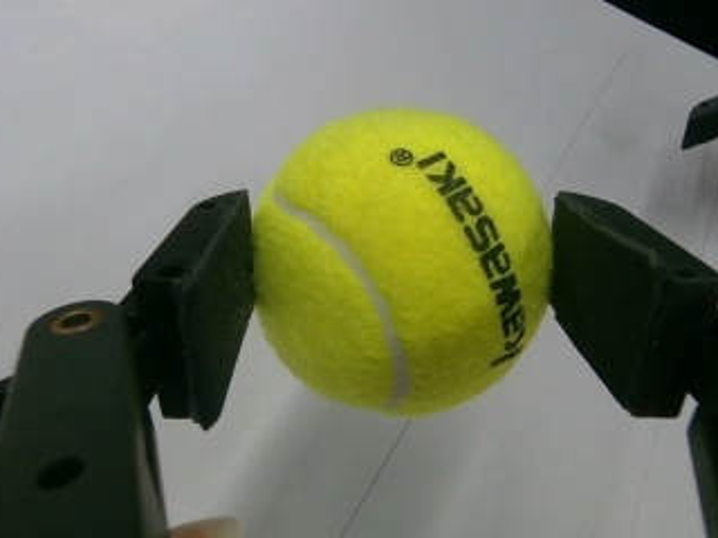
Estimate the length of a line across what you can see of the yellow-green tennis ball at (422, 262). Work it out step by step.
Actual size ≈ 5.7 cm
Edge pixels: (256, 262), (550, 262)
Size in pixels = 550 - 256 = 294 px
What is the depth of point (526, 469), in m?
0.186
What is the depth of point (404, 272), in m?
0.079
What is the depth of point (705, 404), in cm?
7.0
